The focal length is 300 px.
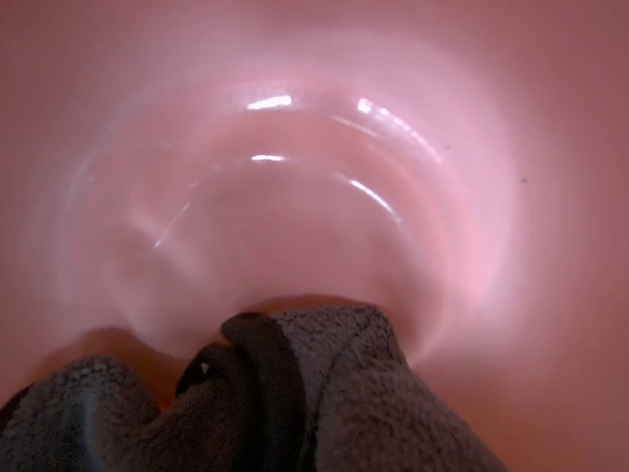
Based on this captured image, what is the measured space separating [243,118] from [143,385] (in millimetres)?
69

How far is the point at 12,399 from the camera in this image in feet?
0.250

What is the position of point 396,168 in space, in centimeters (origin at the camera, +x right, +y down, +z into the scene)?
(2.3, -1.7, 8.0)

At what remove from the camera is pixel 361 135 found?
0.079 metres

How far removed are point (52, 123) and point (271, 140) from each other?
4.6 centimetres

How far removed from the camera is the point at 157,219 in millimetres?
81

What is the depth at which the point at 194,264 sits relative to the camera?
81 millimetres

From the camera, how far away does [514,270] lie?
77 millimetres

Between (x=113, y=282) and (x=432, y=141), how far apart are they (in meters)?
0.091

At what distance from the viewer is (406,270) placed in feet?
0.276

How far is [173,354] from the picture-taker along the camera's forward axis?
0.086 m

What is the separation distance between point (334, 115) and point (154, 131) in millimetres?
47

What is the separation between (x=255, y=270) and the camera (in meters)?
0.081

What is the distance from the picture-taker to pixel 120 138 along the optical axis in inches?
3.09

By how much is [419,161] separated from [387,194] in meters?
0.012

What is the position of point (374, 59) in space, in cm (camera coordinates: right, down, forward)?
(1.3, -3.4, 6.2)

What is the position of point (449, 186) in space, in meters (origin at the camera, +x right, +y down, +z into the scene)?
(0.036, -0.012, 0.078)

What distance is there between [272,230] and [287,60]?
0.038 meters
